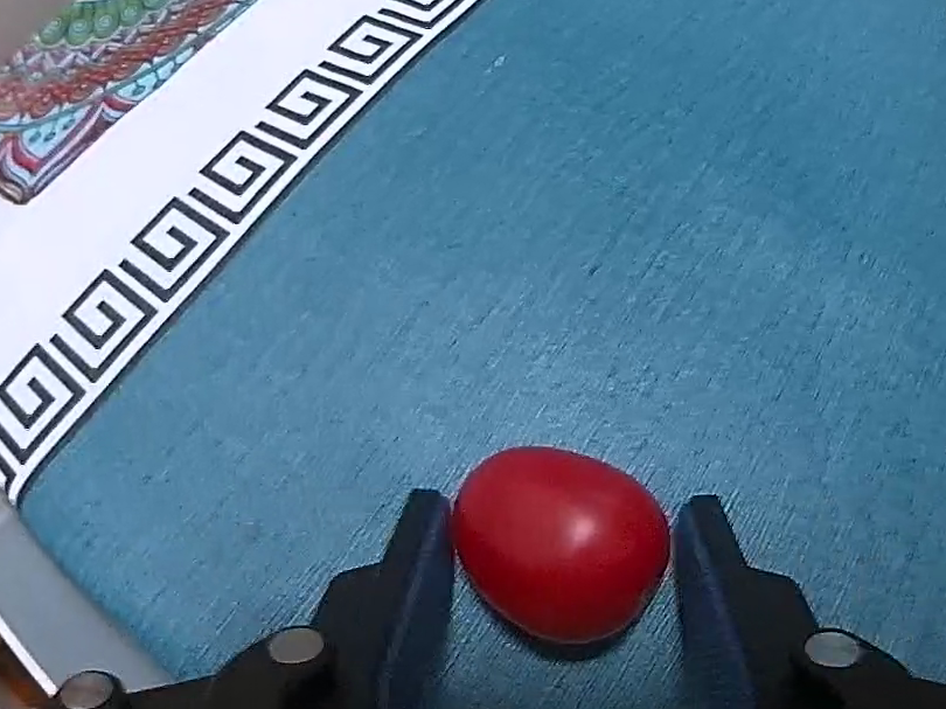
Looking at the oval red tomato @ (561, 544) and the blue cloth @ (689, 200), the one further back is the blue cloth.
